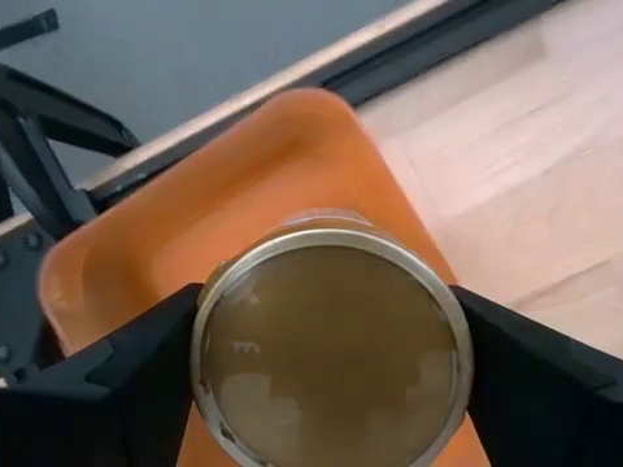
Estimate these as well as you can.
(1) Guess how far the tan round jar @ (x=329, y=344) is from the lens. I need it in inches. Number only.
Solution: 3.2
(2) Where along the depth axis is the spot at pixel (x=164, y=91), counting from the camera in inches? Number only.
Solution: 38.7
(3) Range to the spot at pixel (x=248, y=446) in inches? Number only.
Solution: 3.3
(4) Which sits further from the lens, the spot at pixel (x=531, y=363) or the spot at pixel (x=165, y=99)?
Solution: spot at pixel (x=165, y=99)
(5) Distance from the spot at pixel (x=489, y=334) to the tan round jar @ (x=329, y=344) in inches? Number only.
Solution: 1.2
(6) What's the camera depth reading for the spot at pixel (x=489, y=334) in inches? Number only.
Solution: 3.3
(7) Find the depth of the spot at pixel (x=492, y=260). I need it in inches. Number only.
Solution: 7.7
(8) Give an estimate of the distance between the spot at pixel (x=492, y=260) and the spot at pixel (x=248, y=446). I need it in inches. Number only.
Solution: 5.9
